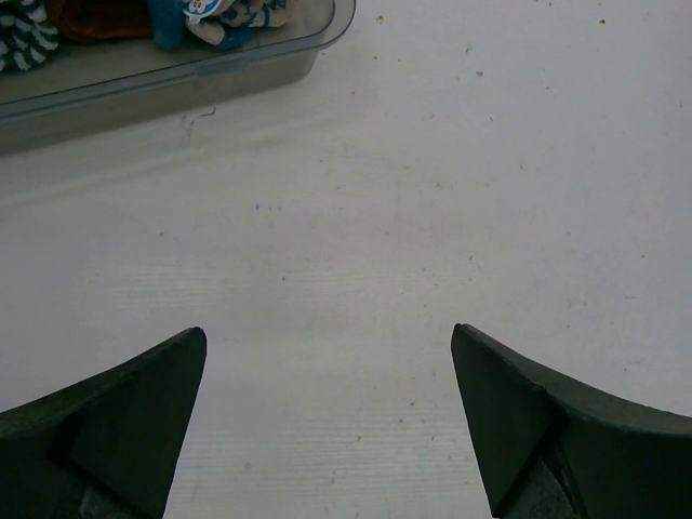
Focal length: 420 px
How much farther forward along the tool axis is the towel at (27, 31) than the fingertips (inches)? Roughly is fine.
10
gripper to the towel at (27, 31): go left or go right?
left
